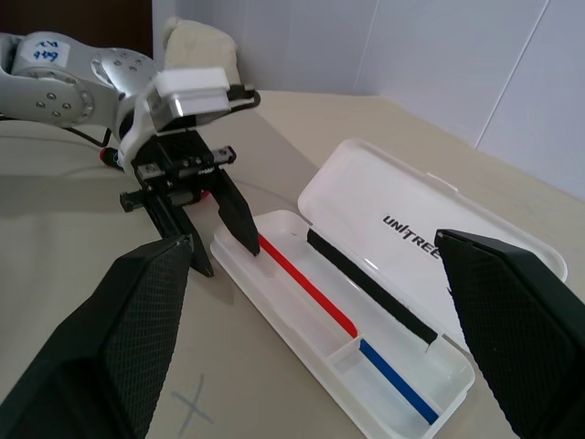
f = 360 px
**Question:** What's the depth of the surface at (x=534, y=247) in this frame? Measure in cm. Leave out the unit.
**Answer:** 24.3

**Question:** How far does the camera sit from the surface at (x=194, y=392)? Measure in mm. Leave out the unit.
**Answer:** 201

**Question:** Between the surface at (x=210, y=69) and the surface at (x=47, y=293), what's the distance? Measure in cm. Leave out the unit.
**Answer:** 17.8

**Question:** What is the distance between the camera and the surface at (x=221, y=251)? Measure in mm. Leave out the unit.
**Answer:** 284

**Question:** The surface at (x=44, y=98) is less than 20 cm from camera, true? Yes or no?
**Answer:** no

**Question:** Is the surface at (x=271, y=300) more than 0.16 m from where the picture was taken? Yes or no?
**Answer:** yes

